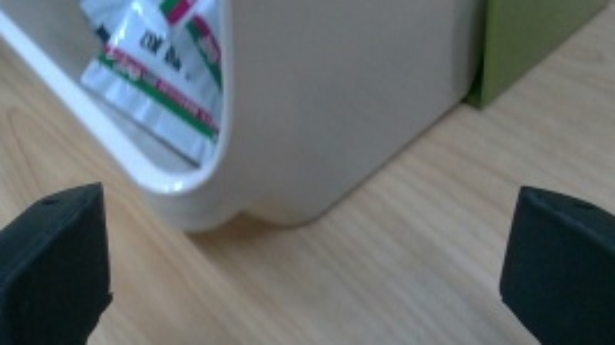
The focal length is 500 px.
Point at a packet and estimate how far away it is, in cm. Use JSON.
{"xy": [155, 81], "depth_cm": 16.0}
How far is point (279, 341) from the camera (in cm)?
15.2
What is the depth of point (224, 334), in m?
0.154
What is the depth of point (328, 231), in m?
0.177
